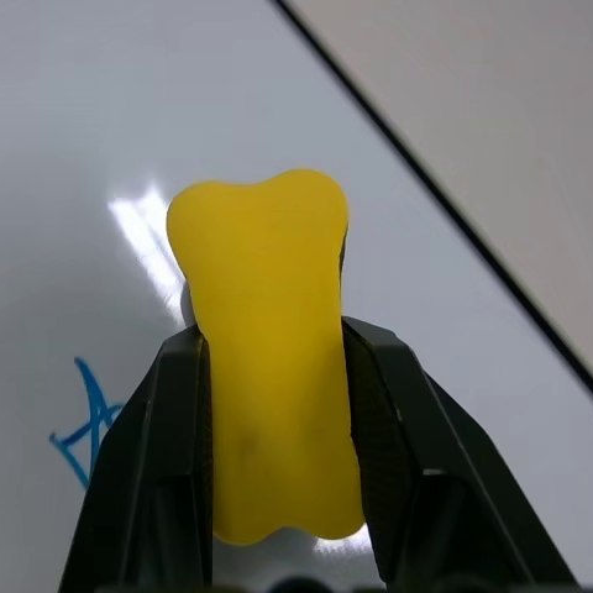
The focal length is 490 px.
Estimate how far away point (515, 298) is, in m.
0.137
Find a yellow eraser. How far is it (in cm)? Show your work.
Position in the image: (258, 246)
Endpoints: (254, 184), (277, 529)
Span in pixels = sqrt((277 - 254)**2 + (529 - 184)**2) = 346 px
Real span ~ 6.5 cm
Distance from the camera = focal length * real span / span in pixels = 490 * 6.5 / 346 = 9.2 cm
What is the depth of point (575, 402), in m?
0.127
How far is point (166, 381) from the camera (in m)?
0.075
